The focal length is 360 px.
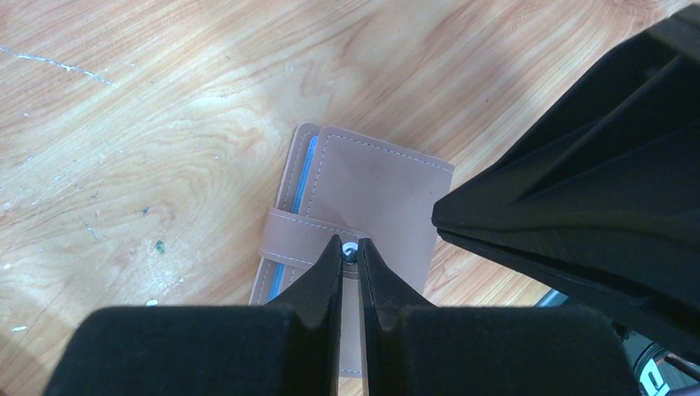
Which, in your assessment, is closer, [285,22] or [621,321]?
[621,321]

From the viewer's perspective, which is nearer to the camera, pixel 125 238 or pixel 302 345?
pixel 302 345

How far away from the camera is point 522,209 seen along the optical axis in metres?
0.095

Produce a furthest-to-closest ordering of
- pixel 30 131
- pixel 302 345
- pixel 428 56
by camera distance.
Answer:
1. pixel 428 56
2. pixel 30 131
3. pixel 302 345

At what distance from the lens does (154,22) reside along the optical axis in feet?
0.485

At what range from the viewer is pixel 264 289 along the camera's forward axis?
0.168 m

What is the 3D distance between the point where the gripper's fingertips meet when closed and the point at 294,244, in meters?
0.032

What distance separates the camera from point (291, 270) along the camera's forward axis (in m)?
0.169

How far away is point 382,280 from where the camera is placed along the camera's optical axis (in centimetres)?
9.8

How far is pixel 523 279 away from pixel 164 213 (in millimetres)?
195

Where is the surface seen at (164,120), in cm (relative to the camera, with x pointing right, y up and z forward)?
(-8.2, 3.5, 15.1)

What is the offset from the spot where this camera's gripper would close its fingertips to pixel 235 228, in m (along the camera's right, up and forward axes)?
(-0.054, 0.006, 0.013)

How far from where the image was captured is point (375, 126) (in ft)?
0.584

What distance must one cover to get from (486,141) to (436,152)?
0.105 ft

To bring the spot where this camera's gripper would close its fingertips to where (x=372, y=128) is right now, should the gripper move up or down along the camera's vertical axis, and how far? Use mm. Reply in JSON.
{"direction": "up", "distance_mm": 55}

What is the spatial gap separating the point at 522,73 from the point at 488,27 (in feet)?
0.105

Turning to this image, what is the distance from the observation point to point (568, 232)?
71mm

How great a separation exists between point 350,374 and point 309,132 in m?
0.122

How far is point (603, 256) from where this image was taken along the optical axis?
0.217 feet

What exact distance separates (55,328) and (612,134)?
205 mm

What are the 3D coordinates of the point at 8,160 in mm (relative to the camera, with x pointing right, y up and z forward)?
(-135, 16, 137)

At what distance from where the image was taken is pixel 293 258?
16.6cm

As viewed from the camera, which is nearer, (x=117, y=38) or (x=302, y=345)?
(x=302, y=345)

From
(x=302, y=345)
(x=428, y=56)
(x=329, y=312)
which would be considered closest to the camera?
(x=302, y=345)

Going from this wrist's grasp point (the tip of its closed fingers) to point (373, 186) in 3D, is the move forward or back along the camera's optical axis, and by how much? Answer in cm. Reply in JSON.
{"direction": "forward", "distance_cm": 2.8}

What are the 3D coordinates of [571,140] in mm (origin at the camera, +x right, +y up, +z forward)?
(62, 18, 102)

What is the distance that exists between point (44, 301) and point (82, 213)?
0.126 ft
